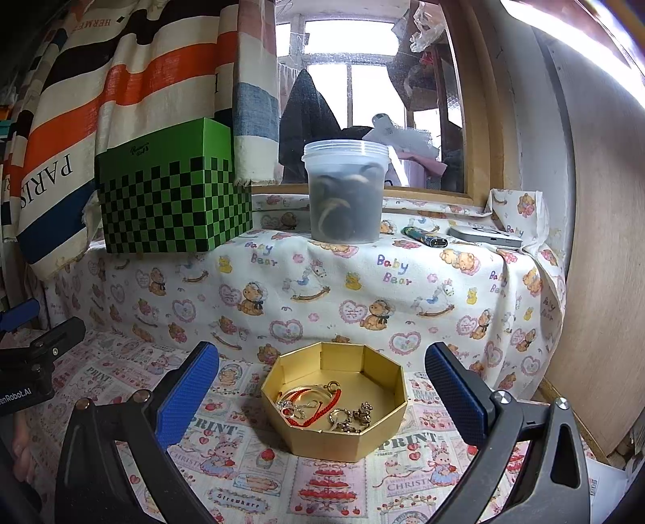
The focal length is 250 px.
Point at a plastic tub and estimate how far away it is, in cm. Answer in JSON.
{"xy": [346, 171], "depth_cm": 22.5}
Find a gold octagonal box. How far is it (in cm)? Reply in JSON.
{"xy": [366, 375], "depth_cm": 25.2}
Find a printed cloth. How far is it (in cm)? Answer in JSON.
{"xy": [274, 292], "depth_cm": 25.1}
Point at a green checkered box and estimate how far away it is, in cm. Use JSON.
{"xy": [169, 195], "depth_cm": 20.3}
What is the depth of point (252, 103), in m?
0.22
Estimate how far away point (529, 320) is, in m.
0.23
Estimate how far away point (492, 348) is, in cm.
23.6
